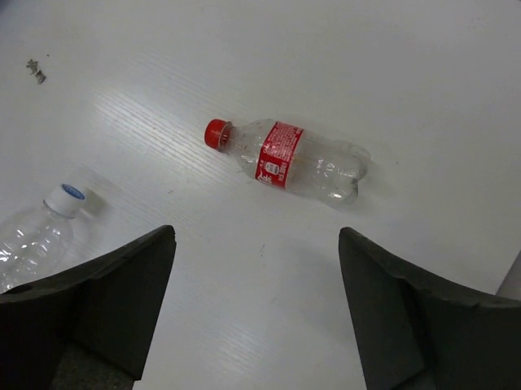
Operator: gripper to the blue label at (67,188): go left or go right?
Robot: left
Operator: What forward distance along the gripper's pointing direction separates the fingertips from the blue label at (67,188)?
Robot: 4.9 in
